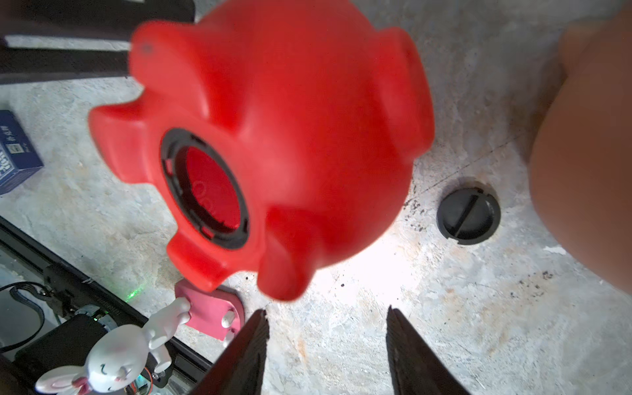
How far the fingers are from the round black cap near (x=468, y=217) in centimeters? Answer in JSON.
Answer: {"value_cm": 11.1}
